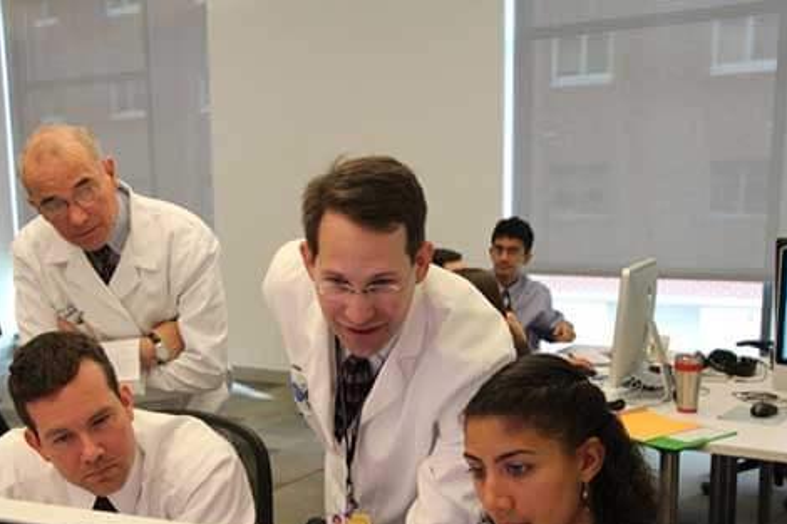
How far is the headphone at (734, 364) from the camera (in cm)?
354.7
